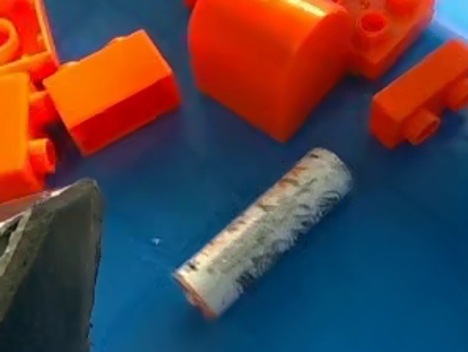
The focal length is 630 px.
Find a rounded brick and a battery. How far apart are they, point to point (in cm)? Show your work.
Rounded brick: at (265, 48), depth ≈ 14.8 cm
Battery: at (260, 232), depth ≈ 14.4 cm
Offset in the image plane ≈ 4.3 cm
Depth offset = 14.8 − 14.4 = 0.4 cm
Straight-line distance = √(offset in the image plane² + depth offset²) = √(4.3² + 0.4²) = 4.3 cm
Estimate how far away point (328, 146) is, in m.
0.16
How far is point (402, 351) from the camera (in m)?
0.14
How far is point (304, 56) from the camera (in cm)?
14.8
